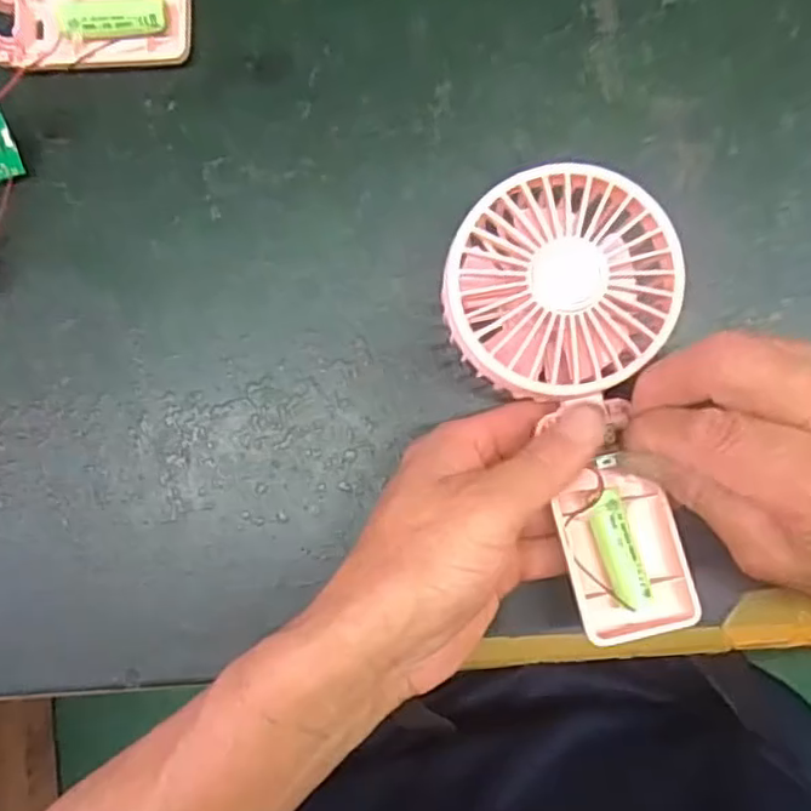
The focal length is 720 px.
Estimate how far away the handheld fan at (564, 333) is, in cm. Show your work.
Opposite edges: (576, 162), (597, 647)
Real size ≈ 19.2 cm
Size in pixels = √((597 - 576)² + (647 - 162)²) = 485 px
Distance = focal length × real size / size in pixels = 720 × 19.2 / 485 = 28.5 cm
